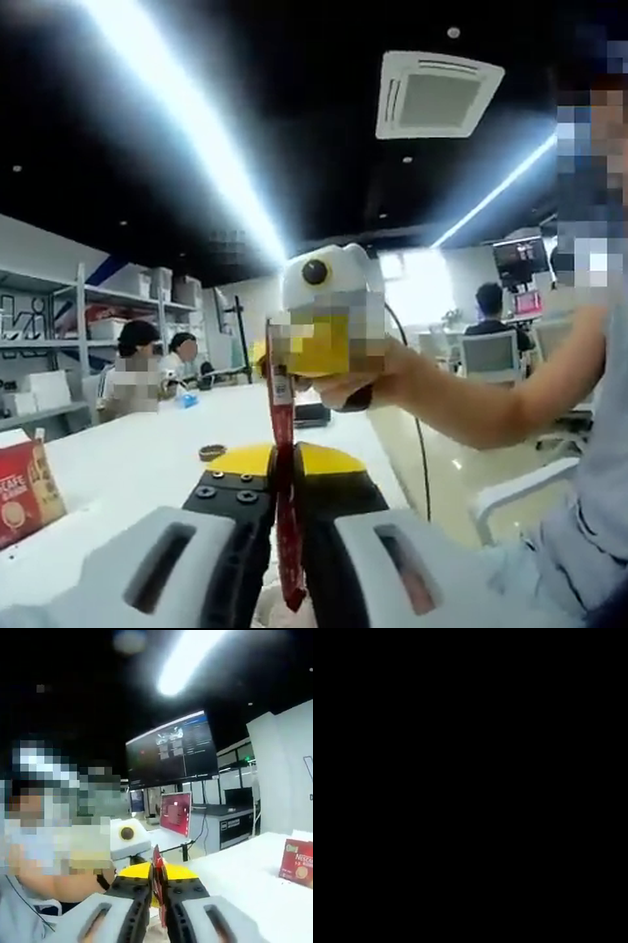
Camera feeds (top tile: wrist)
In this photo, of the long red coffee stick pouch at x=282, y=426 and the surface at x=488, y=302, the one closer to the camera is the long red coffee stick pouch at x=282, y=426.
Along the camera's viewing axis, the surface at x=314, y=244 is 16.2ft out.
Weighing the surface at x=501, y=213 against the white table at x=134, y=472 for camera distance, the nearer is the white table at x=134, y=472.
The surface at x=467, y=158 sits 8.2ft from the camera.
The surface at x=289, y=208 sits 11.5ft from the camera.
